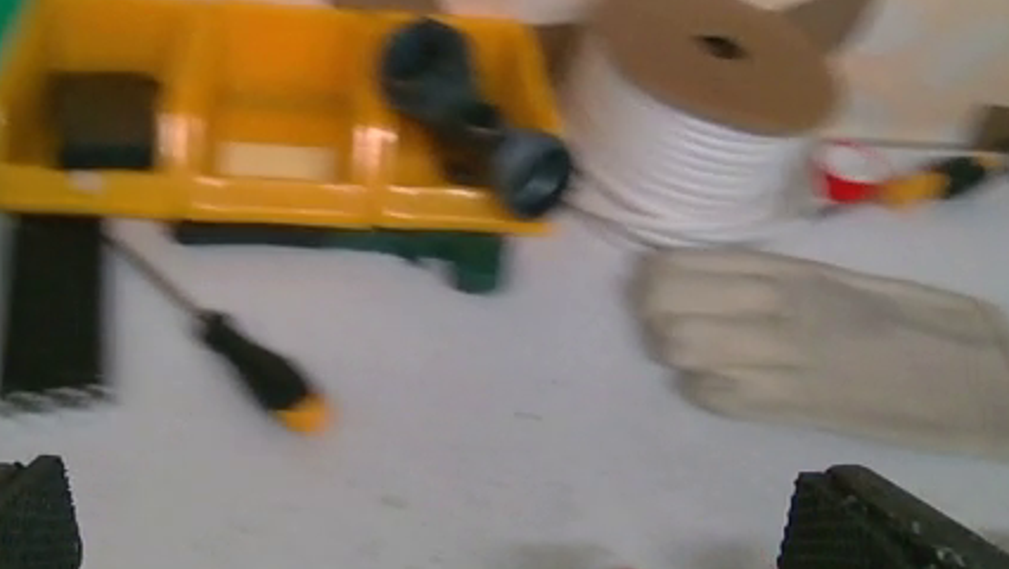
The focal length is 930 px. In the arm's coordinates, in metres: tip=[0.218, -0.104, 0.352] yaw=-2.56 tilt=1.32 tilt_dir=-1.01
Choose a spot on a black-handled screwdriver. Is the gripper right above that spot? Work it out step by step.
Black-handled screwdriver: at (285, 392)
Where the gripper would land: below the picture
Error right in the picture ≈ -0.057 m
Error up in the picture ≈ 0.258 m
Picture right, in the arm's axes = (cos(yaw), sin(yaw)) = (cos(-2.56), sin(-2.56)) = (-0.836, -0.549)
Picture up, in the arm's axes = (-sin(yaw), cos(yaw)) = (0.549, -0.836)
Move = error right × picture right + error up × picture up = -0.057 × (-0.836, -0.549) + 0.258 × (0.549, -0.836) = (0.189, -0.184) m
Goal = tip + move = (0.218, -0.104) + (0.189, -0.184) = (0.407, -0.288) m
Distance to move = √(0.189² + (-0.184)²) = 0.264 m
Lined up (within 0.02 m)? 0.264 ≥ 0.02, so no
